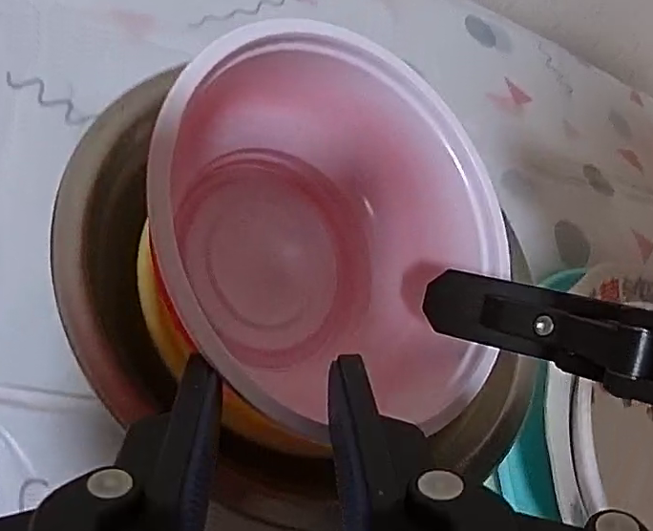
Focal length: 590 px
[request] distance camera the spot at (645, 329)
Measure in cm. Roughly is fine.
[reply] Approx. 10 cm
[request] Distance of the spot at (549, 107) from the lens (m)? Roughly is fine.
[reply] Approx. 0.41 m
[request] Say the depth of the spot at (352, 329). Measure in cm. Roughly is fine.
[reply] Approx. 20 cm
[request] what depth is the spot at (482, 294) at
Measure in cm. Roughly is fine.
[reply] Approx. 16 cm
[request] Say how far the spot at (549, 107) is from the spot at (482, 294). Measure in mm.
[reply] Approx. 311 mm
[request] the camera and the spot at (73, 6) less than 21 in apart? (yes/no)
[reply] Yes
